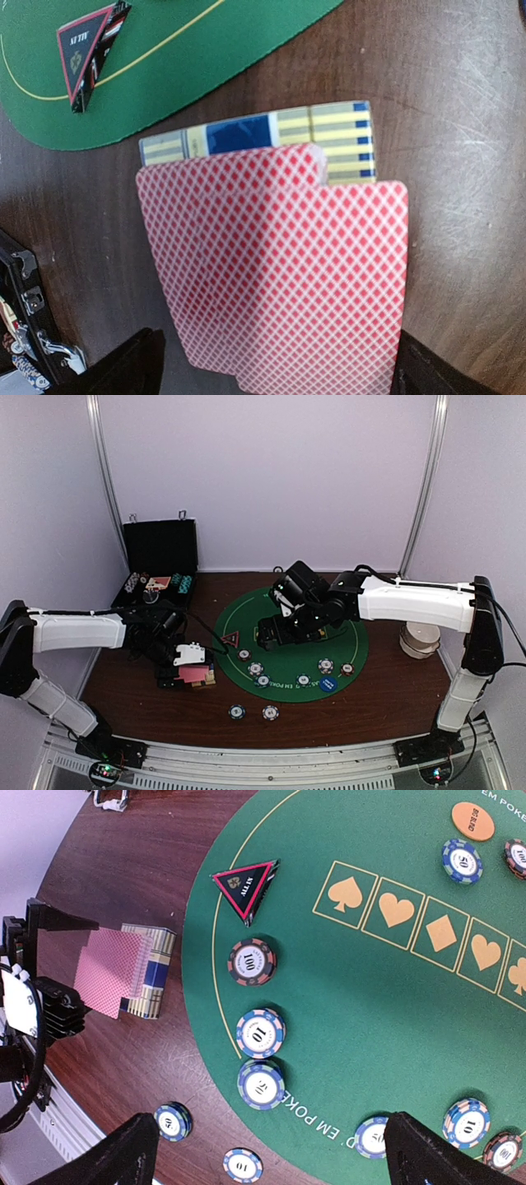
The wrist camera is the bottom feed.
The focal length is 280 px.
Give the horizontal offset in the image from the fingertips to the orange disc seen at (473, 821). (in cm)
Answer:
right 20.4cm
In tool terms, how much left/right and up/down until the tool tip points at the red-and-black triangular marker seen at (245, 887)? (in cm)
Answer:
left 2.2cm; up 7.1cm
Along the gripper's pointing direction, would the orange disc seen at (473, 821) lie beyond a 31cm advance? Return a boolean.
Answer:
false
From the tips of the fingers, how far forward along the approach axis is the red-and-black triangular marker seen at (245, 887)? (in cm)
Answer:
19.6cm
